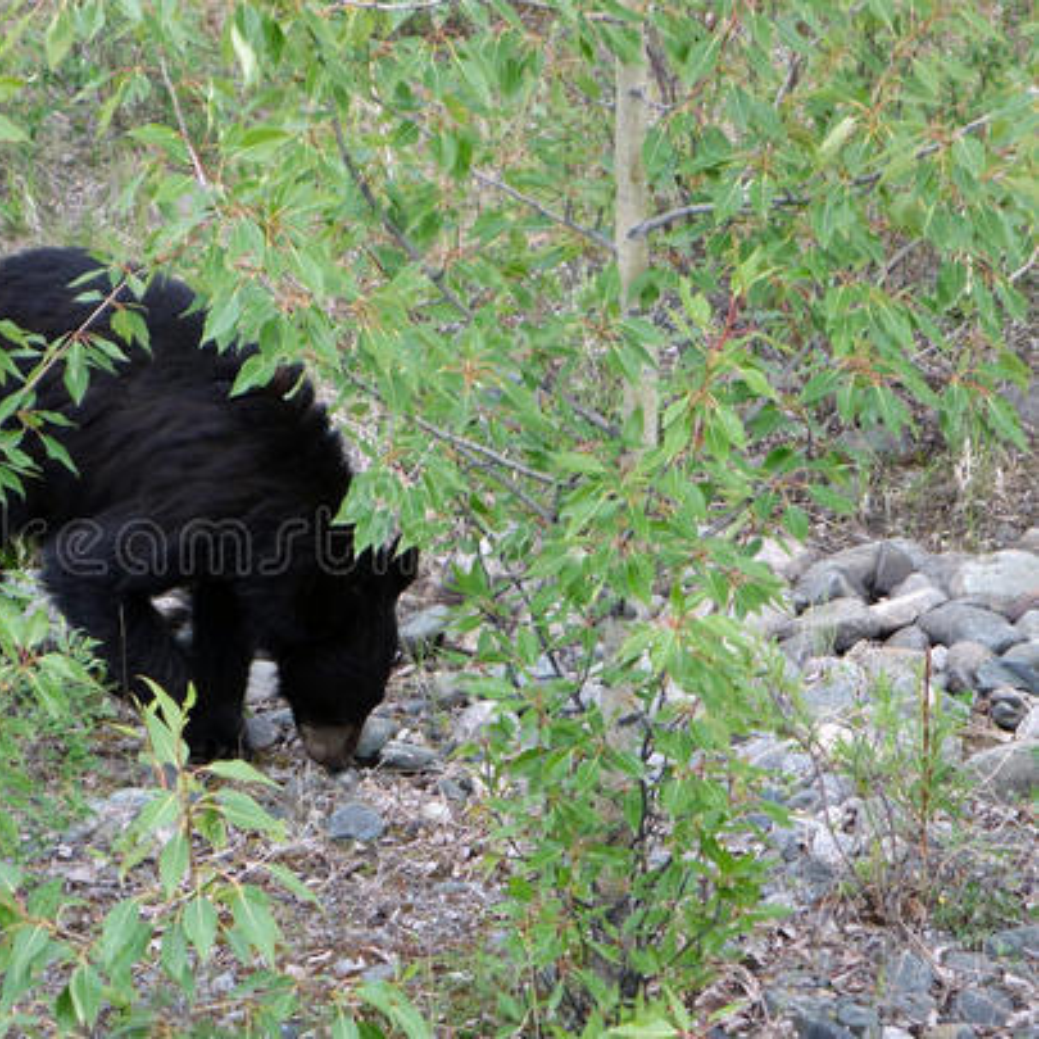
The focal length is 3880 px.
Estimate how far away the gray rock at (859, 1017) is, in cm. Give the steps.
Edges: (837, 1019), (880, 1019)
Physical size ≈ 8.3 cm
Apparent size = 880 - 837 = 43 px
Depth = focal length × physical size / apparent size = 3880 × 8.3 / 43 = 748.9 cm
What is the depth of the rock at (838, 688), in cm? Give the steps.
Edges: (801, 689), (867, 689)
Physical size ≈ 16.9 cm
Apparent size = 867 - 801 = 66 px
Depth = focal length × physical size / apparent size = 3880 × 16.9 / 66 = 993.5 cm
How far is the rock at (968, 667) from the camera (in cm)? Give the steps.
Edges: (967, 641), (967, 692)
Physical size ≈ 13.8 cm
Apparent size = 692 - 641 = 51 px
Depth = focal length × physical size / apparent size = 3880 × 13.8 / 51 = 1049.9 cm
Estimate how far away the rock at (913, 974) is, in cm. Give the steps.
Edges: (884, 974), (935, 974)
Physical size ≈ 10.0 cm
Apparent size = 935 - 884 = 51 px
Depth = focal length × physical size / apparent size = 3880 × 10.0 / 51 = 760.8 cm
